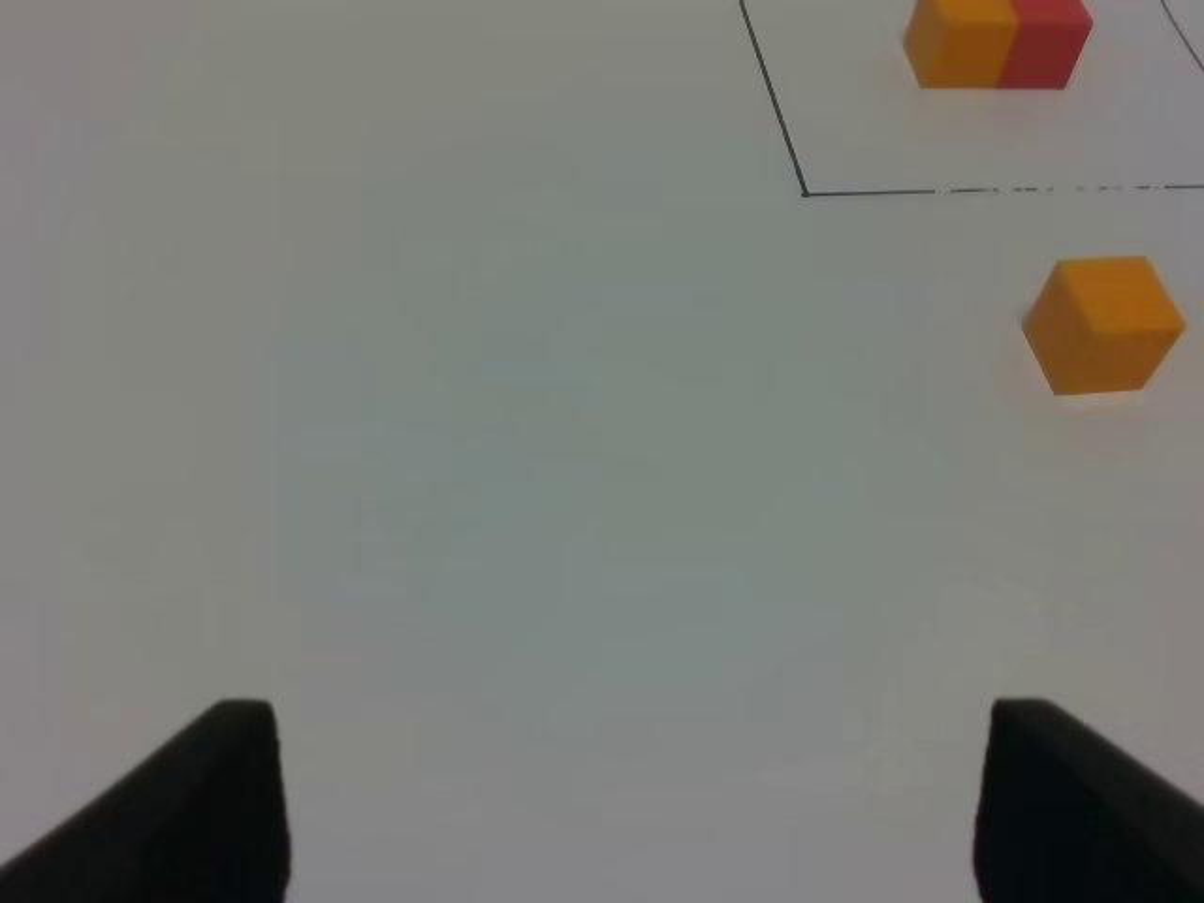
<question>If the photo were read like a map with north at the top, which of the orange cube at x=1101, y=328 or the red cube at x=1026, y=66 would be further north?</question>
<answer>The red cube.</answer>
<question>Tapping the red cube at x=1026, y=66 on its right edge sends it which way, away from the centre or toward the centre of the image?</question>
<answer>Toward the centre.</answer>
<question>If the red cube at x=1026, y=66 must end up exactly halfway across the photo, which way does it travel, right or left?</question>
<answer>Left.</answer>
